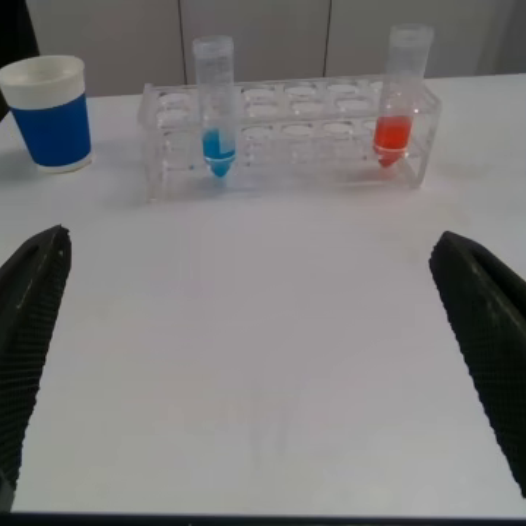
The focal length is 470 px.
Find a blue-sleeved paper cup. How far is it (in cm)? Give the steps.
Pixel: (57, 146)
Opposite edges: (38, 58), (48, 171)
Size in pixels = sqrt((48 - 38)**2 + (171 - 58)**2) = 113 px
True size ~ 10.6 cm
Depth = focal length * true size / size in pixels = 470 * 10.6 / 113 = 44.1 cm
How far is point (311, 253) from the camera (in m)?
0.351
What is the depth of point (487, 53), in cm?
104.3
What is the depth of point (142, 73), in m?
1.286
